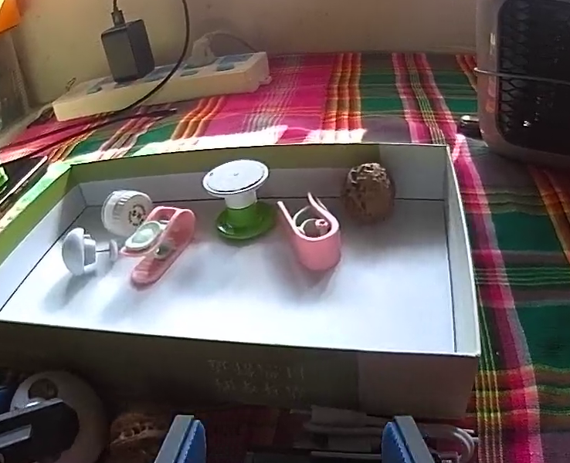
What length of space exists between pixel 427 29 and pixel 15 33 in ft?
1.854

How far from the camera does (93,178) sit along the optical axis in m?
0.299

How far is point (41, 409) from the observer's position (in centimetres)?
13.6

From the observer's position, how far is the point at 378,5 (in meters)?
0.516

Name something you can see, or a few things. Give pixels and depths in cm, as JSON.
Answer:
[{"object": "heater", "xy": [564, 69], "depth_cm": 23.8}]

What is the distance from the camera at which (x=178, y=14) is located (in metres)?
0.557

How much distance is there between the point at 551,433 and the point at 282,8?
1.757ft

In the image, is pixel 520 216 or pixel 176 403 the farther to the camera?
pixel 520 216

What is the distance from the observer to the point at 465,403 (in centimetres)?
14.0

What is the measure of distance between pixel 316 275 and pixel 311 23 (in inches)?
16.76

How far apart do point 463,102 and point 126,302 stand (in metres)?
0.329

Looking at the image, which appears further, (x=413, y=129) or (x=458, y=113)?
(x=458, y=113)

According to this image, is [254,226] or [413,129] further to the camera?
[413,129]

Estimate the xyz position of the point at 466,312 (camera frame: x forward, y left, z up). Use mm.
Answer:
(156, -64, -27)

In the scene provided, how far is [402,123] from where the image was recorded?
34.9 centimetres

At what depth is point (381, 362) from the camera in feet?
0.445

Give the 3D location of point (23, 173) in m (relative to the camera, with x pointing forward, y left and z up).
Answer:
(0.368, 0.225, 0.058)

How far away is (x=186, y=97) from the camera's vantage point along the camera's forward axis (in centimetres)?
47.8
